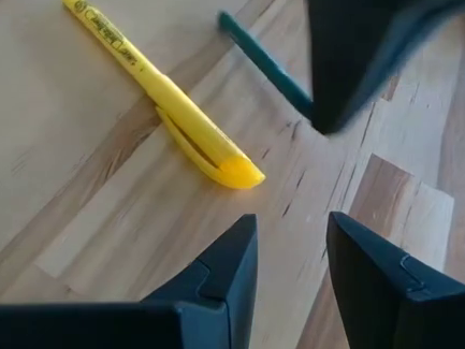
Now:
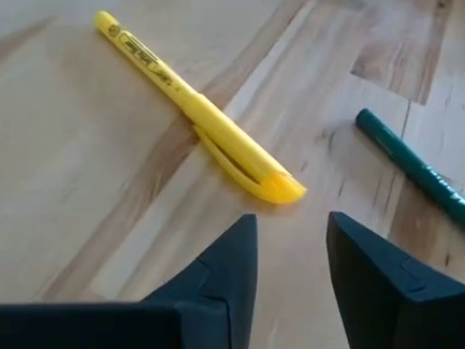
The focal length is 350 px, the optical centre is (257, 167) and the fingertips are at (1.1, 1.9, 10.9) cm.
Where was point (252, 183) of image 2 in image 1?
[212, 168]
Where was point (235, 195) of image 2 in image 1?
[194, 179]
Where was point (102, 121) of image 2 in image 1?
[61, 97]
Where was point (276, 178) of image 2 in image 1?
[236, 164]
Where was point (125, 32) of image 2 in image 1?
[91, 8]
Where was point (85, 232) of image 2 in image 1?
[34, 208]
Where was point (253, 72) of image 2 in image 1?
[222, 59]
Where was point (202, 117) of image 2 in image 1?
[165, 99]
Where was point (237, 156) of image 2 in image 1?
[199, 140]
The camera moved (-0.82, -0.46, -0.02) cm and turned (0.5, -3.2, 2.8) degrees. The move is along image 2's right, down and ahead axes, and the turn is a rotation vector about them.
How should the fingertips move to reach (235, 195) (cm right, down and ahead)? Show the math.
Match in image 1: (194, 179)
Lens distortion: small
Corrected for the turn = (194, 179) rotated by (-0.5, 3.2, -2.8) degrees = (215, 185)
Shift in x = 215 - 235 = -20 px
Pixels from centre = 215 - 257 = -42 px
Depth = (focal length · move right - pixels from centre · move ahead) / shift = (350 · (-0.82) - (-42) · (-0.02)) / (-20) = (-287 - 0.84) / (-20) = -287.84 / (-20) = 14.4 cm
Right of the camera = (x - centre x) · depth / focal length = (235 - 257) · 14.4 / 350 = -0.9 cm
Down from the camera = (y - centre y) · depth / focal length = (195 - 167) · 14.4 / 350 = 1.2 cm
Offset = (right, down, depth) - fingertips = (-0.9, 1.2, 14.4) - (1.1, 1.9, 10.9) = (-2.0, -0.7, 3.5) cm
Between the fingers? no
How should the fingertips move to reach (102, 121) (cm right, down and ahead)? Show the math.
Match in image 1: (61, 97)
Lens distortion: small
Corrected for the turn = (61, 97) rotated by (-0.5, 3.2, -2.8) degrees = (83, 111)
Shift in x = 83 - 102 = -19 px
Pixels from centre = 83 - 257 = -174 px
Depth = (focal length · move right - pixels from centre · move ahead) / shift = (350 · (-0.82) - (-174) · (-0.02)) / (-19) = (-287 - 3.48) / (-19) = -290.48 / (-19) = 15.3 cm
Right of the camera = (x - centre x) · depth / focal length = (102 - 257) · 15.3 / 350 = -6.8 cm
Down from the camera = (y - centre y) · depth / focal length = (121 - 167) · 15.3 / 350 = -2.0 cm
Offset = (right, down, depth) - fingertips = (-6.8, -2.0, 15.3) - (1.1, 1.9, 10.9) = (-7.9, -3.9, 4.4) cm
Between the fingers? no
